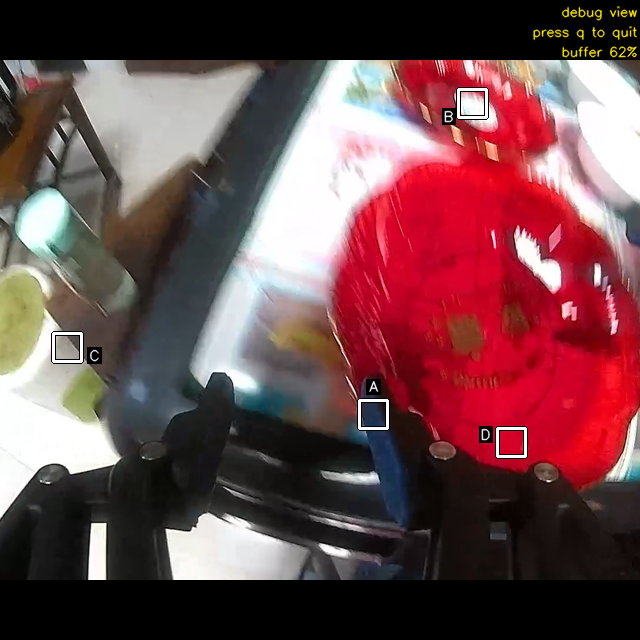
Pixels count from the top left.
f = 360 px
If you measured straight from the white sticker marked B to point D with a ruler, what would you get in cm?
28.2cm
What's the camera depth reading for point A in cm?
10.2cm
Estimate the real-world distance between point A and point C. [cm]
66.4cm
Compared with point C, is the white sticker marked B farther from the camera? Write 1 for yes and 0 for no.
0
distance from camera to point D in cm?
17.1cm
